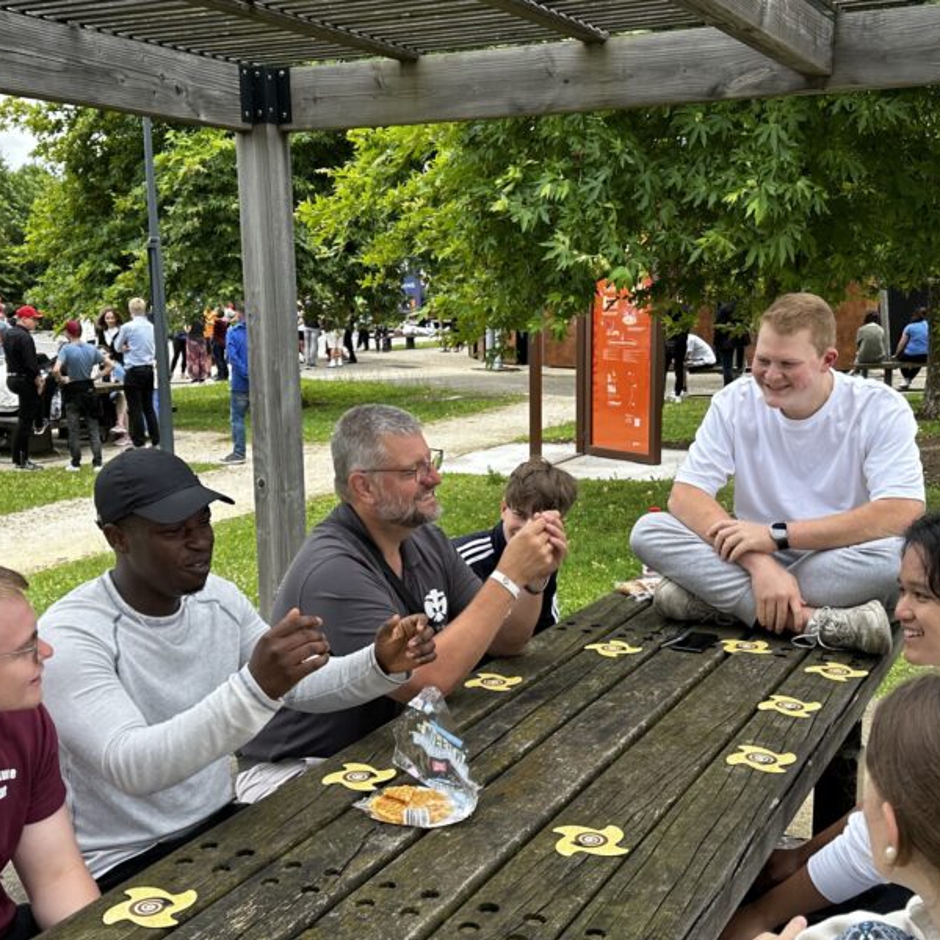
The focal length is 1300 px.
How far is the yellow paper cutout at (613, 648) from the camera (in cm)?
385.7
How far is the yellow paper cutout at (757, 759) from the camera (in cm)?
289.3
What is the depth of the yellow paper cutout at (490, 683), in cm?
350.4
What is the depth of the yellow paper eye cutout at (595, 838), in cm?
243.8
